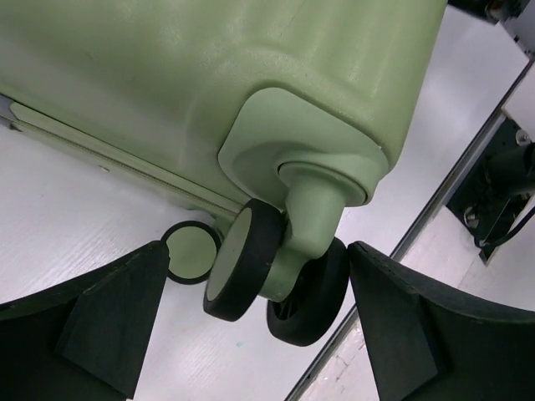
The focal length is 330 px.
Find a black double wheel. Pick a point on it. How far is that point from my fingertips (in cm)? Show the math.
Where the fingertips would meet: at (256, 240), depth ≈ 14.9 cm
Black double wheel: at (251, 271), depth ≈ 12.7 cm
Ahead = object depth - fingertip depth = 12.7 - 14.9 = -2.2 cm
Right of the fingertips ≈ -0.1 cm
Down from the fingertips ≈ 0.9 cm
Total distance = √(ahead² + right² + down²) = √((-2.2)² + (-0.1)² + 0.9²) = 2.4 cm
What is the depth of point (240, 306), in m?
0.131
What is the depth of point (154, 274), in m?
0.131
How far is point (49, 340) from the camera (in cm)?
7.0
